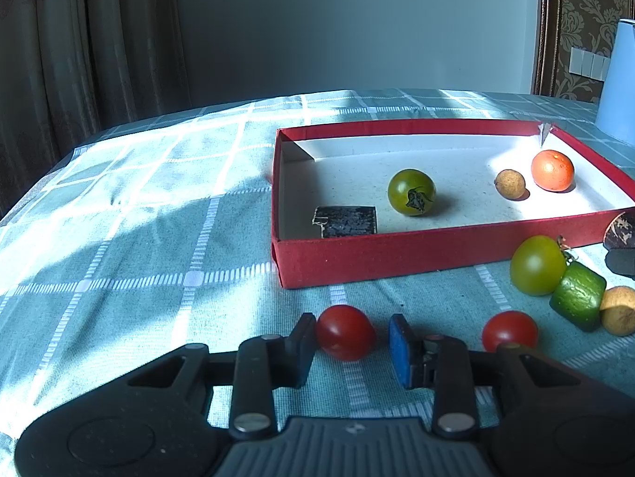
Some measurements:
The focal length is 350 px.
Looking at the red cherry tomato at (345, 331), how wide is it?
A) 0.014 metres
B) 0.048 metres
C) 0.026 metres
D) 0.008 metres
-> C) 0.026 metres
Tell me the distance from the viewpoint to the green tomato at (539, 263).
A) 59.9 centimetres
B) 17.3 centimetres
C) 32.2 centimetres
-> B) 17.3 centimetres
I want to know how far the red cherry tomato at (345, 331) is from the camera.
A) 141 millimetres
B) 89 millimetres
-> A) 141 millimetres
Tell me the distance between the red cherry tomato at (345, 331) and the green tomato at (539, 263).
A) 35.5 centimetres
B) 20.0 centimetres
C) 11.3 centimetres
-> C) 11.3 centimetres
